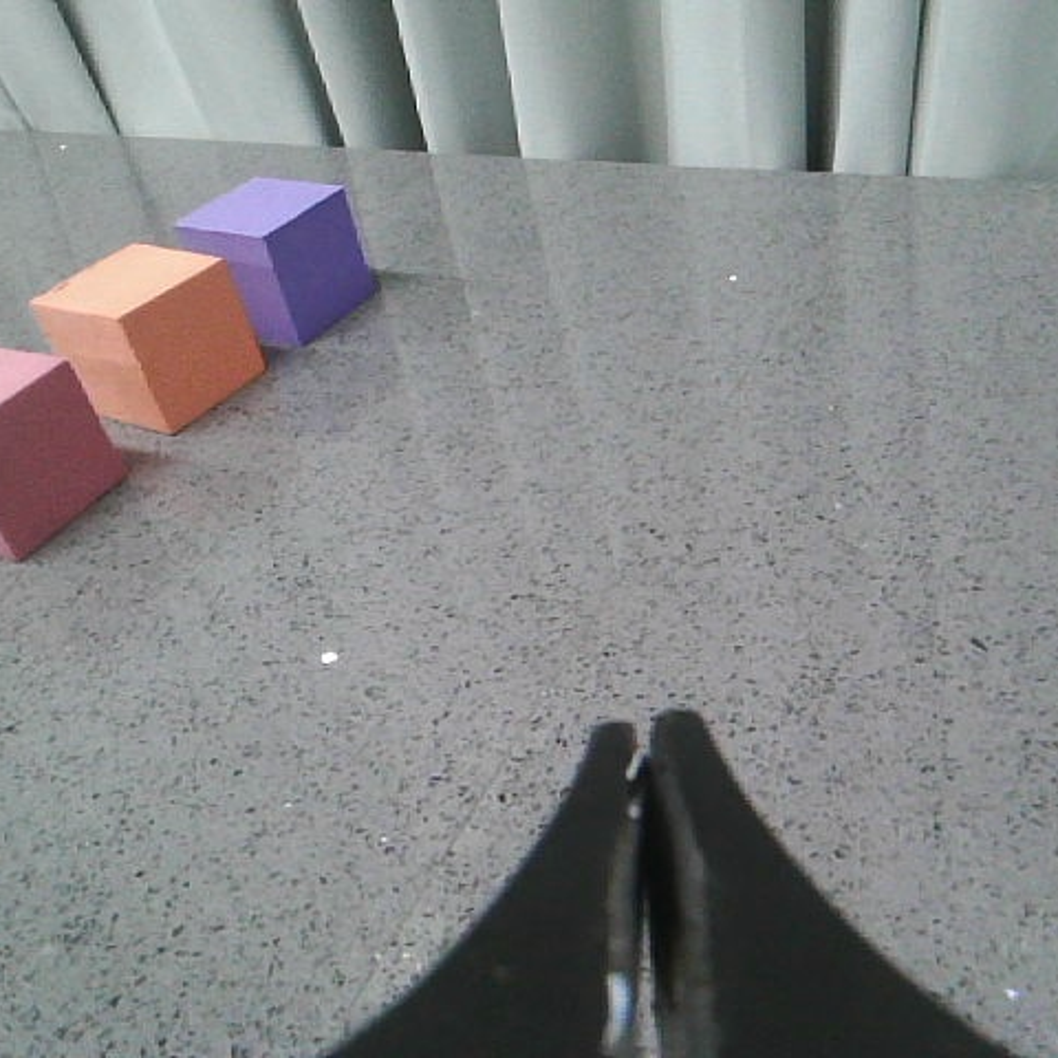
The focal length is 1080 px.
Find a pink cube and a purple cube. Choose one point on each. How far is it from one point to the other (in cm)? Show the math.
Pink cube: at (29, 457), depth ~ 42.4 cm
Purple cube: at (285, 232), depth ~ 51.8 cm
Gap in the image plane ~ 13.0 cm
Depth gap = 51.8 - 42.4 = 9.4 cm
Total distance = sqrt(gap in the image plane**2 + depth gap**2) = sqrt(13.0**2 + 9.4**2) = 16.0 cm
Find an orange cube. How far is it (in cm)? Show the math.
Pixel: (153, 329)
Opposite edges: (111, 256), (201, 413)
Size in pixels = sqrt((201 - 111)**2 + (413 - 256)**2) = 181 px
Real size ~ 8.4 cm
Depth = focal length * real size / size in pixels = 1080 * 8.4 / 181 = 50.1 cm
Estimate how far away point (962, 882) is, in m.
0.28
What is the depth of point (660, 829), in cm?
9.0
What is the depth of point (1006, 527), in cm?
38.0
